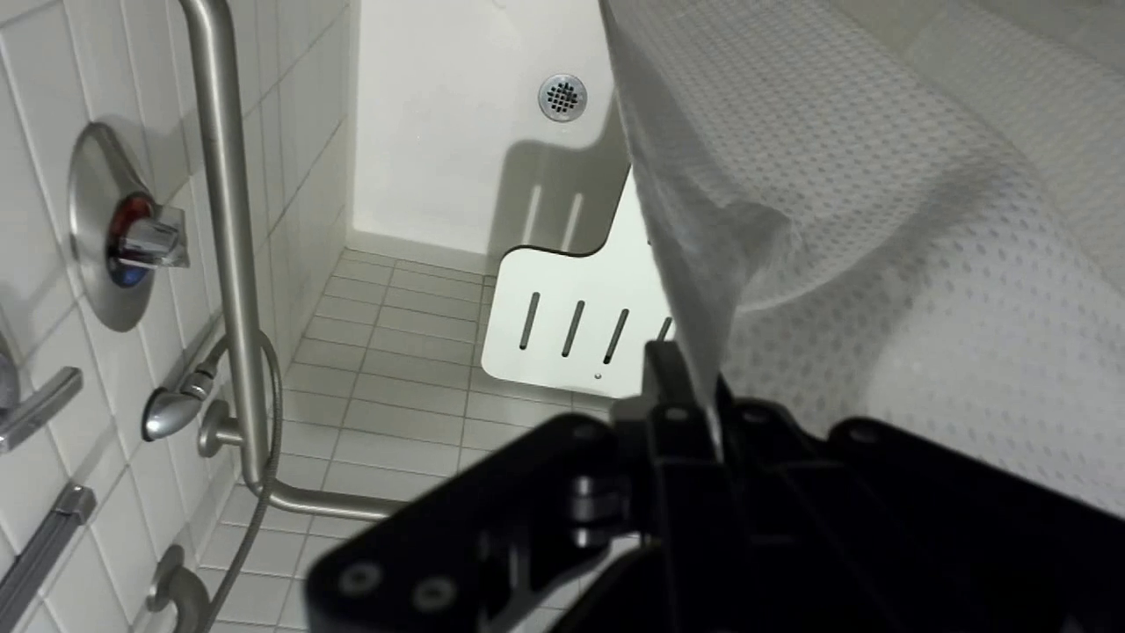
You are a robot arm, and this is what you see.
Q1. Estimate the floor drain's real width, not how big it looks in the image. Say it as you would aloud.
A1. Twelve centimetres

Q2. The white slotted seat or the valve handle, farther from camera?
A2. The white slotted seat

